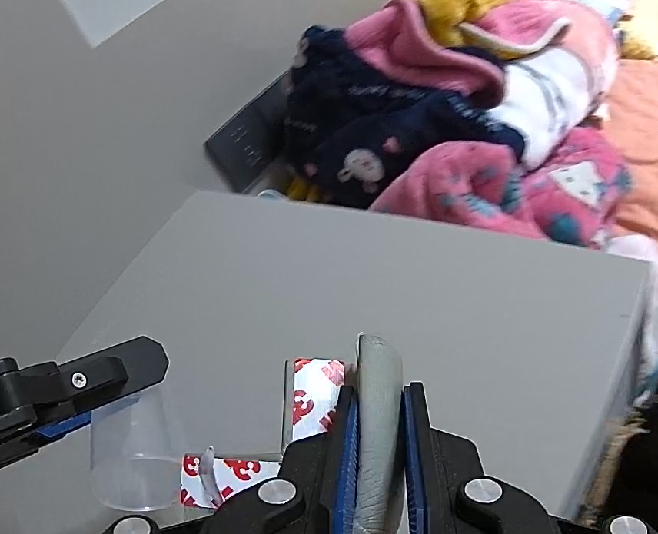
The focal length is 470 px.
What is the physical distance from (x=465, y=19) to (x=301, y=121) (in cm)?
27.7

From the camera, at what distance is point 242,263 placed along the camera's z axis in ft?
1.31

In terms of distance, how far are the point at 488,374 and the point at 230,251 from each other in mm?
268

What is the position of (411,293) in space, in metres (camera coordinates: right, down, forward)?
(0.051, 0.016, 0.288)

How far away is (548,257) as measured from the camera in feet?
0.84

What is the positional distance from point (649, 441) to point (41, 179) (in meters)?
0.58

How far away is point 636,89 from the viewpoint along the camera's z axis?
73.8 cm

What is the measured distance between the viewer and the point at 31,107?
1.298 feet

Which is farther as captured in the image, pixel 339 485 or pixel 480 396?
pixel 480 396

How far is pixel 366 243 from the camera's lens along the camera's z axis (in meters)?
0.34

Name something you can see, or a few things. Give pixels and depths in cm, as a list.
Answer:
- grey flat packet (377, 434): 10.2 cm

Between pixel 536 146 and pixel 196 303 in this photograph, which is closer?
pixel 196 303

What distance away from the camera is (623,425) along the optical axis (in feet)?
0.82

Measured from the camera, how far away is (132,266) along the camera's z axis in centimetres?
50.5

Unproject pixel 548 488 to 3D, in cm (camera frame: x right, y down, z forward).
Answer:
(9.4, 9.7, 17.3)

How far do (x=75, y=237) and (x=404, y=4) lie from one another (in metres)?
0.43

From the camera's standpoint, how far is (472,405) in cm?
21.9

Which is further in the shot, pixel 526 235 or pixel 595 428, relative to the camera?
pixel 526 235
